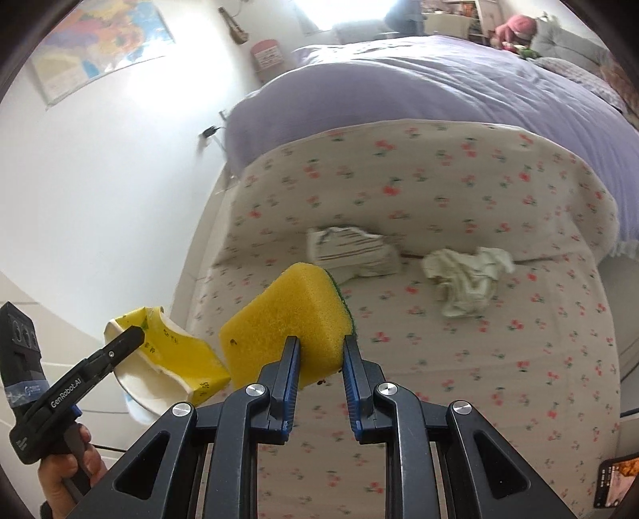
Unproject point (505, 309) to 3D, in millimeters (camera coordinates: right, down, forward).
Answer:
(198, 30, 210)

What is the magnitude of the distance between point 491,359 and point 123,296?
836 millimetres

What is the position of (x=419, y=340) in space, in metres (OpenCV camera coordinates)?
(0.099, 0.060, 0.229)

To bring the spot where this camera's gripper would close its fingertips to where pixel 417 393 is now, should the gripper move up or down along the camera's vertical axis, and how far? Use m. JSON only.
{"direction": "down", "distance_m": 0.070}

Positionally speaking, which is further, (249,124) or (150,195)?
(150,195)

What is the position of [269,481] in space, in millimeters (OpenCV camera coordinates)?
(-54, 212, 192)

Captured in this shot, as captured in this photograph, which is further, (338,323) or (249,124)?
(249,124)

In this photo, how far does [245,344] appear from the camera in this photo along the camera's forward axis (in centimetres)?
14.0

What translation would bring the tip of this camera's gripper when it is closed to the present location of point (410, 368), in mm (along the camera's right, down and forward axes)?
(86, 49, 89)

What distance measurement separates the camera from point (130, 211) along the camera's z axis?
23.90 inches

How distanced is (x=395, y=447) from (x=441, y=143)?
22.2 centimetres

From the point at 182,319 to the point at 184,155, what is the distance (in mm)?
736

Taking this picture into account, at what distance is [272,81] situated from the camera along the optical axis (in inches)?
8.48

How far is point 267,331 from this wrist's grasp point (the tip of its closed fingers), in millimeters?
32

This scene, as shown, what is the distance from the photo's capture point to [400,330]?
9.51 inches

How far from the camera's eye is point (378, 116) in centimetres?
18.0

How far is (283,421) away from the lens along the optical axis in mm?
69

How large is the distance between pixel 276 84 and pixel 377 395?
0.986 ft

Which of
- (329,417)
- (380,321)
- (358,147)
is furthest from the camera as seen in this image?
(380,321)

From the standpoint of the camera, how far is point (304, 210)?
244 millimetres

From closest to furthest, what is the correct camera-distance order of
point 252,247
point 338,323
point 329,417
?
point 338,323, point 329,417, point 252,247

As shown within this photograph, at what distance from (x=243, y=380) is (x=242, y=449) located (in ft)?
0.313

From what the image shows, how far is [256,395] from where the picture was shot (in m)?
0.074

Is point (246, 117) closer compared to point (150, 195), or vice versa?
point (246, 117)

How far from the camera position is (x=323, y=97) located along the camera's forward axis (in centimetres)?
18.8

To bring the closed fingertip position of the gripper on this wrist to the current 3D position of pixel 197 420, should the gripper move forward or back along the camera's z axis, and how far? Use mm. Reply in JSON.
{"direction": "back", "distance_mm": 64}

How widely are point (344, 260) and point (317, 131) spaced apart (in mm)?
135
